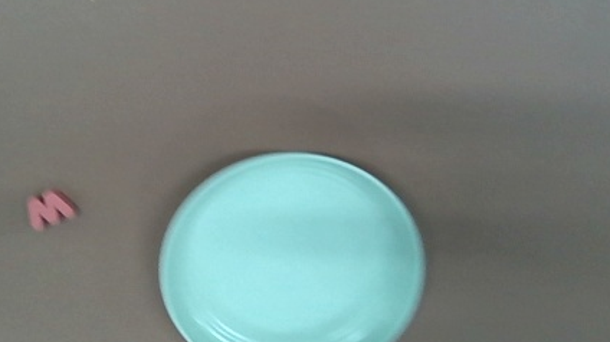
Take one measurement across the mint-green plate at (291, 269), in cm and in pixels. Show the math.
Real size ≈ 19.9 cm
Opposite edges: (160, 268), (423, 268)
Size in pixels = 423 − 160 = 263 px
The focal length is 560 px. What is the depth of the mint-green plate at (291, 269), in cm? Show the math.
Depth = focal length × real size / size in pixels = 560 × 19.9 / 263 = 42.4 cm
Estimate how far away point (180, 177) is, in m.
0.422
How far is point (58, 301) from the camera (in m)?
0.457
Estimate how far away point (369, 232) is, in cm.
42.8
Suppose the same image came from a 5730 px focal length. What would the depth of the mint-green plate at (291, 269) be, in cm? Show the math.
Depth = focal length × real size / size in pixels = 5730 × 19.9 / 263 = 433.6 cm
